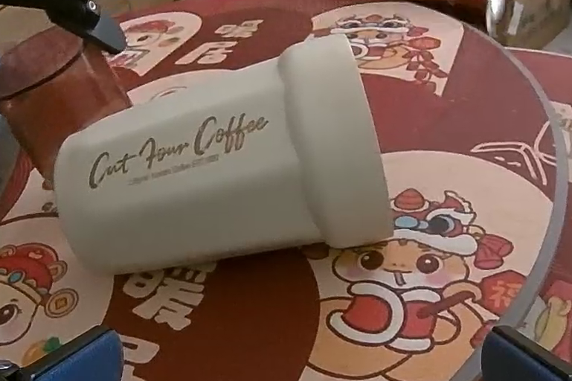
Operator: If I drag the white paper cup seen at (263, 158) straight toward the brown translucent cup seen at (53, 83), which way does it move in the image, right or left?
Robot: Left.
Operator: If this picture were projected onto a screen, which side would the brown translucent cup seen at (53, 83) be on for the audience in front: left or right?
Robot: Left.
